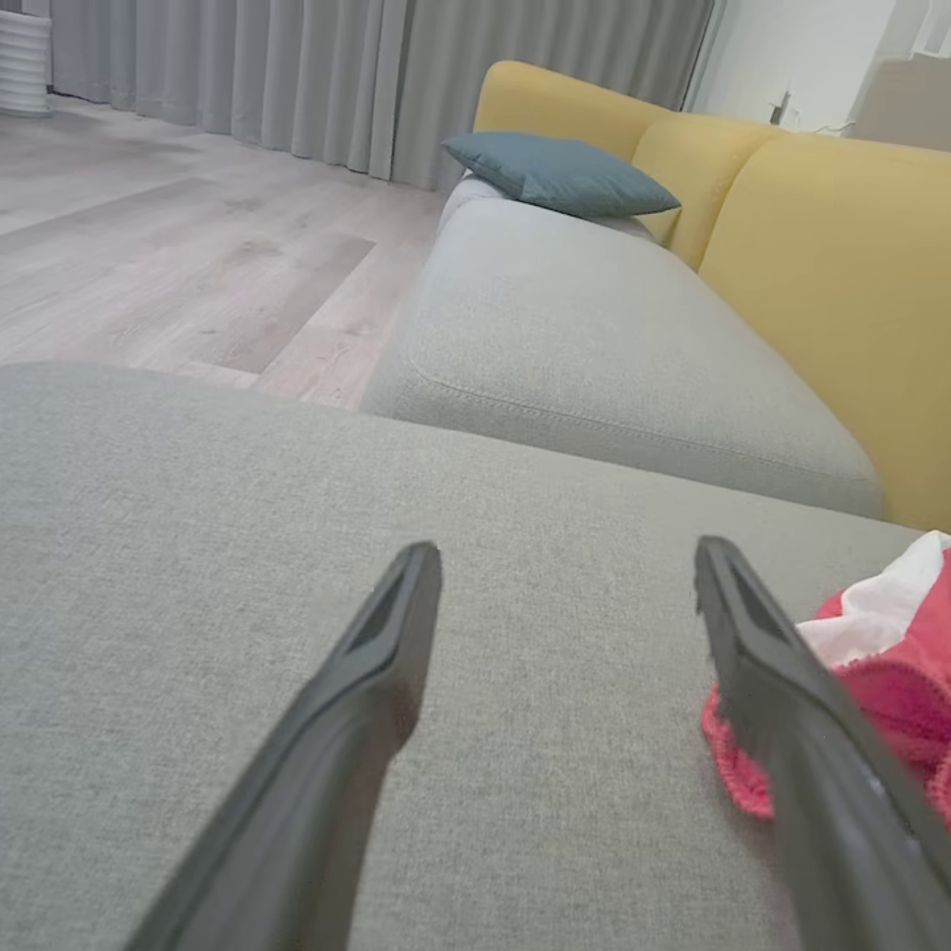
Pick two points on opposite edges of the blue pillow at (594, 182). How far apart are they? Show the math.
Actual span ≈ 64.9 cm
Opposite edges: (444, 145), (679, 203)
Span in pixels = √((679 - 444)² + (203 - 145)²) = 242 px
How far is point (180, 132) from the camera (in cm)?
300.7
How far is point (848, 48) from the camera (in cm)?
170.6
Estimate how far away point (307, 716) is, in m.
0.070
